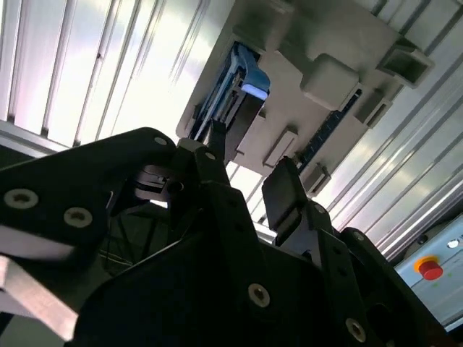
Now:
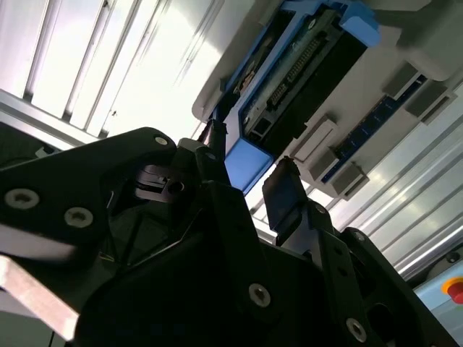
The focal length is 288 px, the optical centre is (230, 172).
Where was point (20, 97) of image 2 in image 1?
[38, 134]
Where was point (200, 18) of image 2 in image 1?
[173, 60]
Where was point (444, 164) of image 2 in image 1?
[400, 158]
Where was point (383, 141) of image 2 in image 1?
[341, 144]
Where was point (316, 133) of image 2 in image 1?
[280, 143]
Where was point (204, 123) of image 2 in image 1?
hidden
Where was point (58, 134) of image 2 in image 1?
hidden
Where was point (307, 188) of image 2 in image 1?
hidden
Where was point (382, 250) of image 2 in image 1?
hidden
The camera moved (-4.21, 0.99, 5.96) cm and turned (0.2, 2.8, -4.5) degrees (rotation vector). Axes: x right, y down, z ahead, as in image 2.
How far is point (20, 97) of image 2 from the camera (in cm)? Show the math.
Same point in image 1: (38, 134)
Lens distortion: small
Without the rotation = (38, 134) rotated by (-0.2, -2.8, 4.5) degrees = (21, 118)
Shift in y = 118 - 97 = 21 px
Pixels from centre = 118 - 172 = -54 px
Depth = (focal length * move down - pixels from centre * move ahead) / shift = (288 * 0.99 - (-54) * 5.96) / 21 = (285.12 - (-321.84)) / 21 = 606.96 / 21 = 28.9 cm
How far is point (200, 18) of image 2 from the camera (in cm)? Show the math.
Same point in image 1: (173, 60)
Lens distortion: small
Without the rotation = (173, 60) rotated by (-0.2, -2.8, 4.5) degrees = (167, 55)
Shift in y = 55 - 18 = 37 px
Pixels from centre = 55 - 172 = -117 px
Depth = (focal length * move down - pixels from centre * move ahead) / shift = (288 * 0.99 - (-117) * 5.96) / 37 = (285.12 - (-697.32)) / 37 = 982.44 / 37 = 26.6 cm
